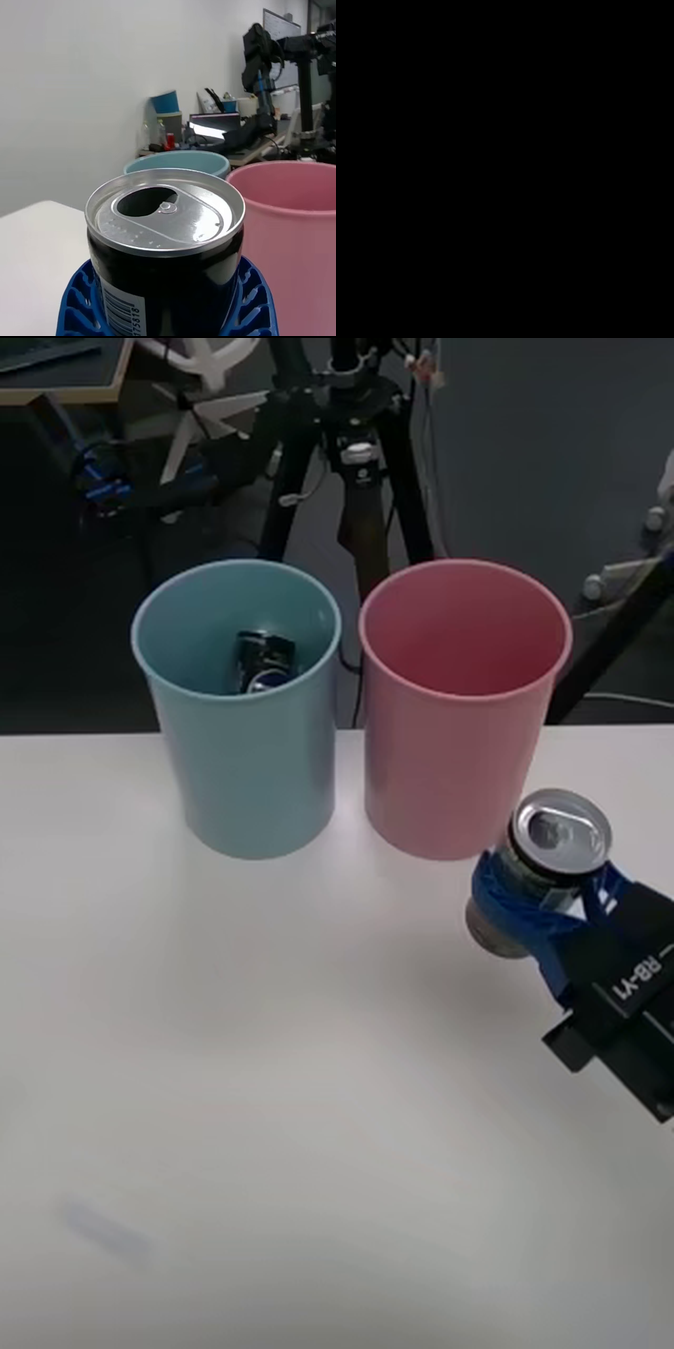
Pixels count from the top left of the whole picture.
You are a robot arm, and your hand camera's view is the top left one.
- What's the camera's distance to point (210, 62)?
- 2.69 metres.
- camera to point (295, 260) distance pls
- 0.27 metres.
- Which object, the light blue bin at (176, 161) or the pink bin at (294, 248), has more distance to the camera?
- The light blue bin.
